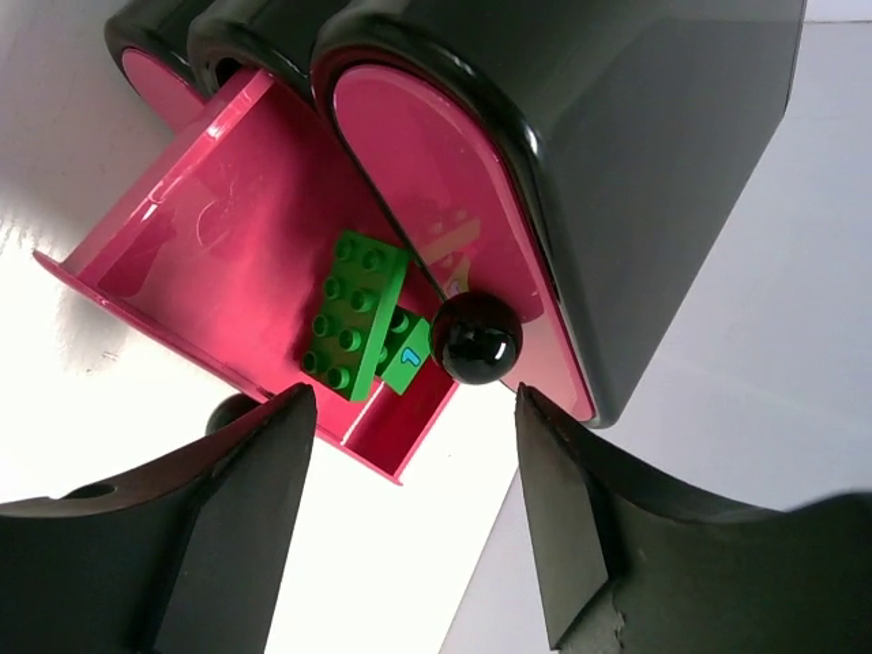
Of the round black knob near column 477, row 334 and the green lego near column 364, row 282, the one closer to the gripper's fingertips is the round black knob.
